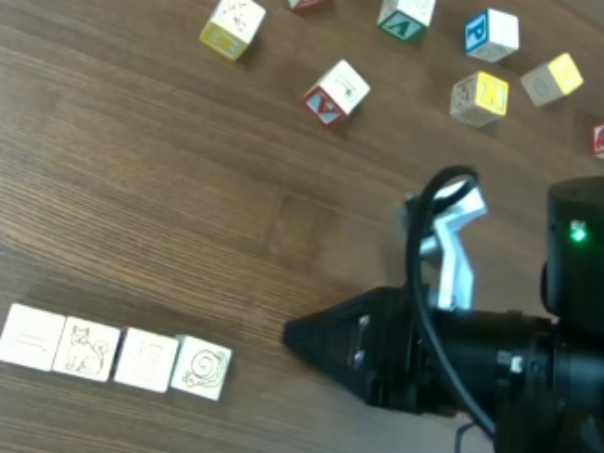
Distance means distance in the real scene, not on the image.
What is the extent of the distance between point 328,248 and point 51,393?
0.667 ft

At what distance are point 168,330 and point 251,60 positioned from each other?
197mm

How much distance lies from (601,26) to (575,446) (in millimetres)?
606

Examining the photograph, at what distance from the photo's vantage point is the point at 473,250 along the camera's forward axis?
479mm

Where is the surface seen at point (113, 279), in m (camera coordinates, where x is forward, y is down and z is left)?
(0.352, 0.032, 0.115)

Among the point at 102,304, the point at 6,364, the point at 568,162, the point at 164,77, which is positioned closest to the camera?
the point at 6,364

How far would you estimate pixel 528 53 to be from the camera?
543 mm

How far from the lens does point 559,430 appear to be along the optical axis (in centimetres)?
8.9

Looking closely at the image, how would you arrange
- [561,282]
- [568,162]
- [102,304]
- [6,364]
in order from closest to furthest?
1. [561,282]
2. [6,364]
3. [102,304]
4. [568,162]

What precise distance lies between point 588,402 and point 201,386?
0.195 metres

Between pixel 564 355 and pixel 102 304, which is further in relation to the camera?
pixel 102 304

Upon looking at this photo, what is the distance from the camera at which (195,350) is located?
1.107 feet

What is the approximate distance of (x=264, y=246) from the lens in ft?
1.311

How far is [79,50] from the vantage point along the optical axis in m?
0.364

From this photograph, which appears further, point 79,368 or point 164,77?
point 164,77

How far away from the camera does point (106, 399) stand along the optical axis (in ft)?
1.112

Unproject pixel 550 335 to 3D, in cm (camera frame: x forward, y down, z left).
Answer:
(30.5, 5.3, -12.0)

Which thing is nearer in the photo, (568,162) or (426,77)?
(426,77)

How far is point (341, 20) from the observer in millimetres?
460

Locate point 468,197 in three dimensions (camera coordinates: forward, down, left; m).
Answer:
(0.345, -0.017, -0.092)

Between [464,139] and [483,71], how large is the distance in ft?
0.220

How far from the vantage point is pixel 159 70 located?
1.267 ft

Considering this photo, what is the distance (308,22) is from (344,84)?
69 millimetres
